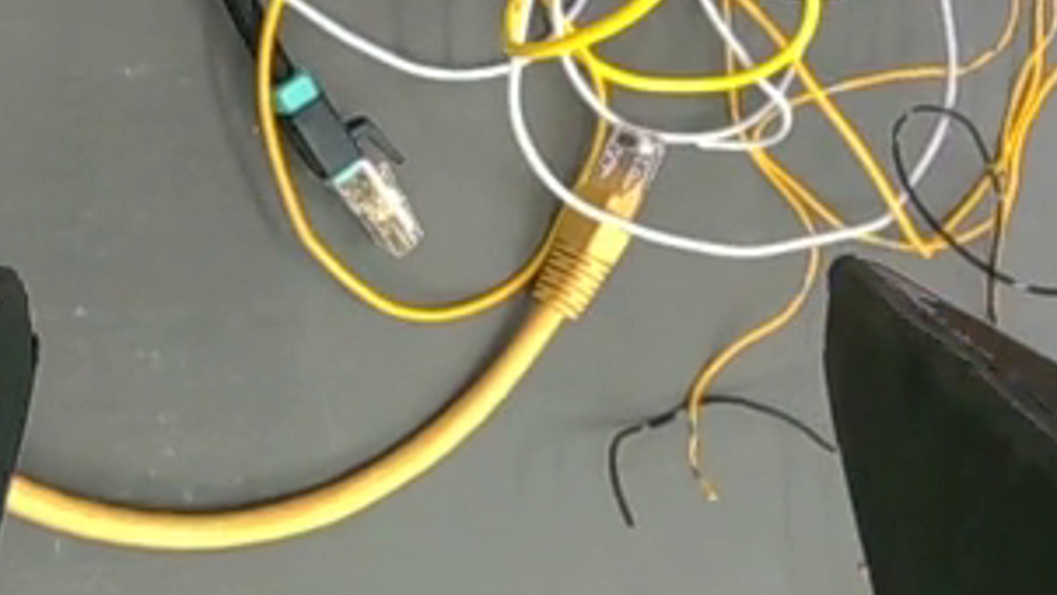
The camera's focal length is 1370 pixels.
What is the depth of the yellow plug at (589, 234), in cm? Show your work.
Real size ≈ 4.2 cm
Edge pixels: (549, 305), (645, 138)
Size in pixels = √((645 - 549)² + (305 - 138)²) = 193 px
Depth = focal length · real size / size in pixels = 1370 · 4.2 / 193 = 29.8 cm
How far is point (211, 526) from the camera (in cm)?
25.4
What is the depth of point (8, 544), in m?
0.24
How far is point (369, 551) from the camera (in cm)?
27.9
